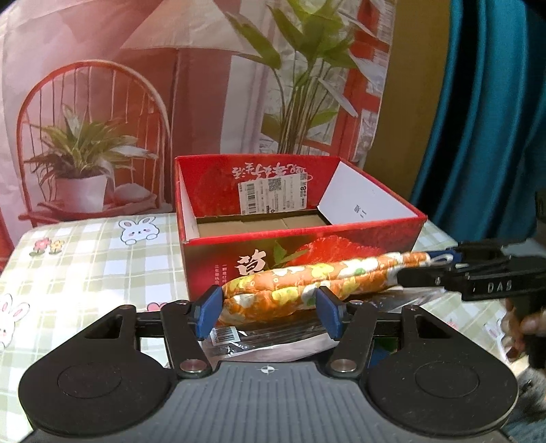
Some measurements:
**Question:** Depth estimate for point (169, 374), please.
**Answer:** Maybe 5.6 cm.

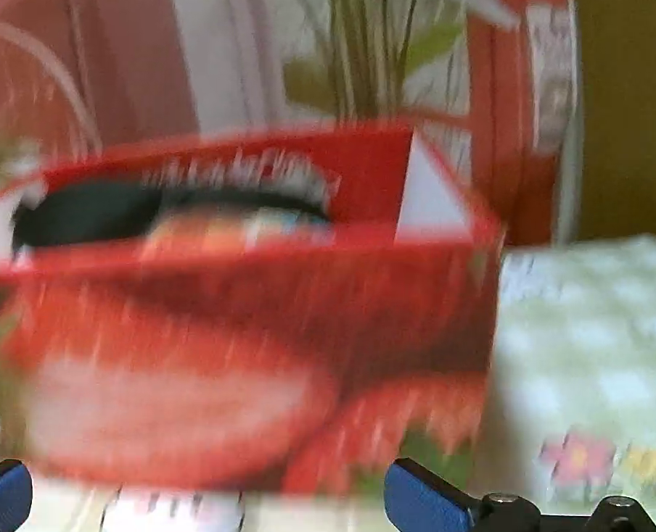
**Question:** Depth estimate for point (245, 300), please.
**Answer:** Maybe 19.3 cm.

